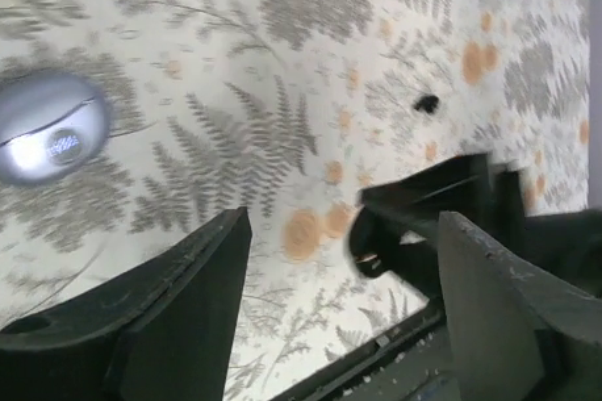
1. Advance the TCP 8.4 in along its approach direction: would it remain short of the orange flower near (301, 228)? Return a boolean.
False
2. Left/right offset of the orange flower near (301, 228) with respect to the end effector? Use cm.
3.3 to the left
